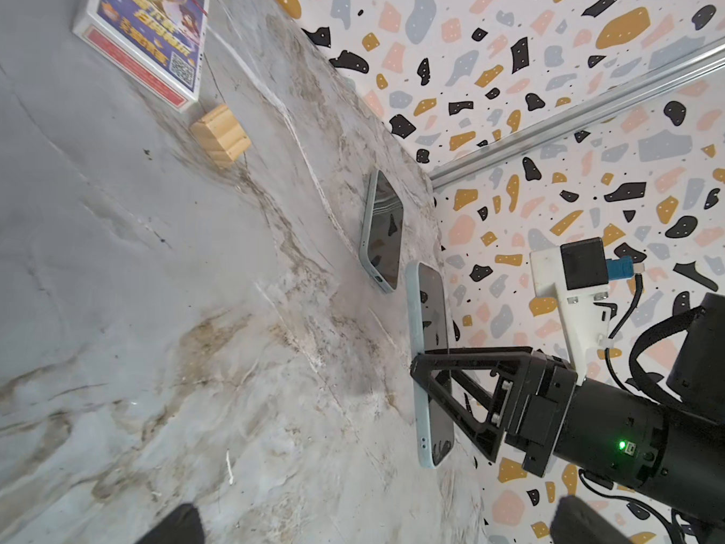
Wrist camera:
(1) If the small wooden block near (x=217, y=131) slid into the phone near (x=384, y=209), which way would the phone get knocked from the camera's view, right or left?
Solution: right
(2) If the gripper were directly over the small wooden block near (x=217, y=131) but should be over the phone, which way should it shift to correct the error, right or left?
Solution: right
(3) Suppose one were moved onto the camera's line of sight to the other, both keeping their distances. Which of the phone or the small wooden block near (x=217, y=131) would be blocked?
Solution: the phone
(4) Applying a synthetic depth-of-field filter focused right near the lens, which would lose less detail, the phone or the small wooden block near (x=217, y=131)?
Solution: the small wooden block
